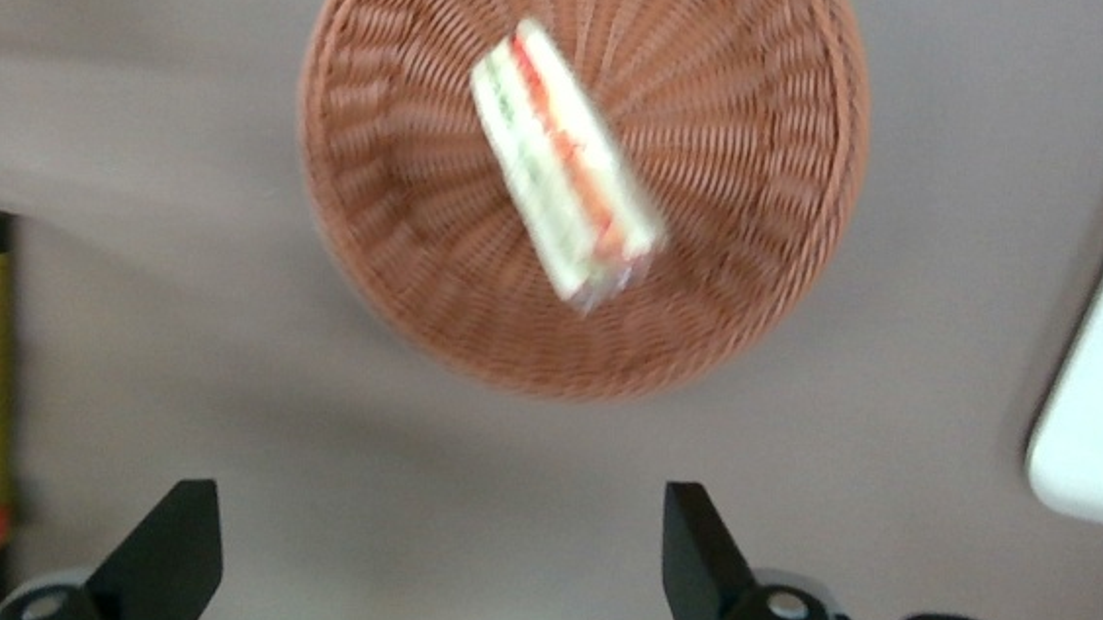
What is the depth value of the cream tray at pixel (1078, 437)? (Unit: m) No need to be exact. 0.46 m.
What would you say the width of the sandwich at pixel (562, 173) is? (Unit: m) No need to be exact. 0.05 m.
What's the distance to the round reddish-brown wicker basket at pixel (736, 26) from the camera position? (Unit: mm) 409 mm.
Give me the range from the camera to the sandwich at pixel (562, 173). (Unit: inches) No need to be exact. 14 in.
